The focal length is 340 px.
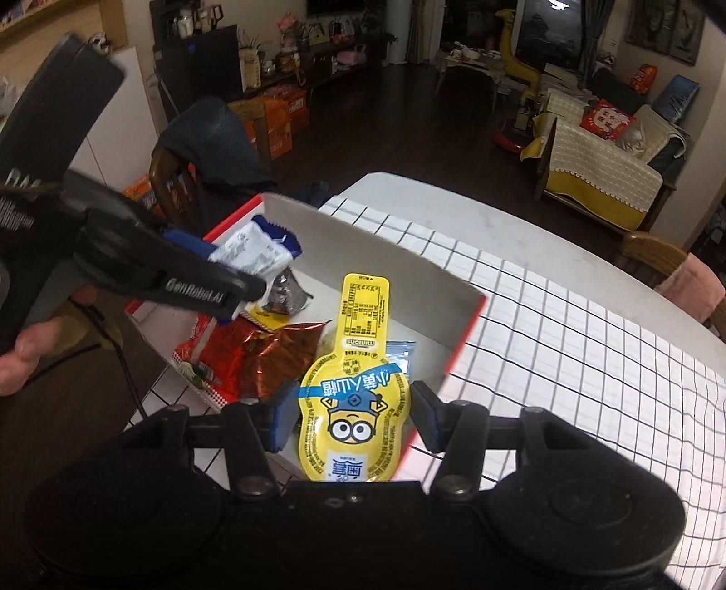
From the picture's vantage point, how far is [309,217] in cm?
34.9

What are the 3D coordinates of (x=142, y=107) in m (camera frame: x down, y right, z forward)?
(-1.040, -1.099, 1.255)

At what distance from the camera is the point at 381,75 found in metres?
3.116

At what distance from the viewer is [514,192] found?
1.773 metres

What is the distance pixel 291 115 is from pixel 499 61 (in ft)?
7.585

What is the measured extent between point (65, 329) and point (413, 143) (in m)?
2.316

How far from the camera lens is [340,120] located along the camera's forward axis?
2.267 m

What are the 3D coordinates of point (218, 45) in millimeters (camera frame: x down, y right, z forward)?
(-1553, -807, 1415)

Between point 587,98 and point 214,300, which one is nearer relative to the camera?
point 214,300

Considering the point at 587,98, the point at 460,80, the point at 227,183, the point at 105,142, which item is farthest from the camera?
the point at 460,80

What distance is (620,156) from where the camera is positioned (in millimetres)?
1198

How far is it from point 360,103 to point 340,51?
83.7cm

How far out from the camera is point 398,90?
9.149ft

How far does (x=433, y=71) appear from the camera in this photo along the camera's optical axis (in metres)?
3.316

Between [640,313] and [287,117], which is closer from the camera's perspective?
[640,313]

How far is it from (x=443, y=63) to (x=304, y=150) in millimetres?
1704

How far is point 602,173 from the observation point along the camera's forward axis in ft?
4.341

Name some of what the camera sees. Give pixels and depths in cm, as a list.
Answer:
- yellow minion pouch [354,409]: 13.4 cm
- black-grid white cloth [590,354]: 36.6 cm
- red foil bag [259,359]: 28.7 cm
